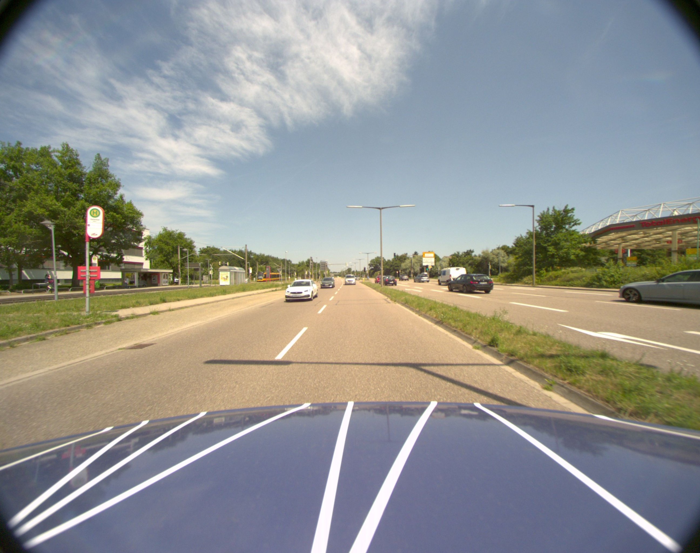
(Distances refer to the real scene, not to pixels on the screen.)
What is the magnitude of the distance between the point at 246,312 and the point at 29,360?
752 centimetres

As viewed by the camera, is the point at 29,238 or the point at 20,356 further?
the point at 29,238

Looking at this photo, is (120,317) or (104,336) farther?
(120,317)

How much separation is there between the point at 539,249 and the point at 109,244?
174ft

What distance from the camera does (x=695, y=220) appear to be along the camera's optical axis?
19.9 m

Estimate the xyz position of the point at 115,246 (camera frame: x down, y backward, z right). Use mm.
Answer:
(-4171, -31117, -29783)

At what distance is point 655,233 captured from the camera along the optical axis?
24658 mm

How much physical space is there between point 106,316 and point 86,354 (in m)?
4.26

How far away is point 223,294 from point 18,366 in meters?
15.4

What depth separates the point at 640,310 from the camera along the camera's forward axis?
9557mm

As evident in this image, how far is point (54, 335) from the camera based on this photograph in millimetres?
7024

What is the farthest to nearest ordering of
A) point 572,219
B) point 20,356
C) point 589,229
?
1. point 589,229
2. point 572,219
3. point 20,356

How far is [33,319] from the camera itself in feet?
27.7

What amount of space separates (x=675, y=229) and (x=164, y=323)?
39288 millimetres

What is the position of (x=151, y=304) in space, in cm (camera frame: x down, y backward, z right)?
(132, -1289, -1051)

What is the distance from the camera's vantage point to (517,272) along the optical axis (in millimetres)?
35944

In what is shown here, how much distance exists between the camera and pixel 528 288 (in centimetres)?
2434

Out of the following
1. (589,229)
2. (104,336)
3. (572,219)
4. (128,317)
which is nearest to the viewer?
(104,336)

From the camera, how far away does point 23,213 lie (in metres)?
22.7

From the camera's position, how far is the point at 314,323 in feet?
29.5

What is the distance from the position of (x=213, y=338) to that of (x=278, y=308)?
6.52m

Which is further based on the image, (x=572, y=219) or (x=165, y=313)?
(x=572, y=219)

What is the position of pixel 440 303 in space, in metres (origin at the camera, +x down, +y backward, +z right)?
(1.31, -13.46, 4.89)
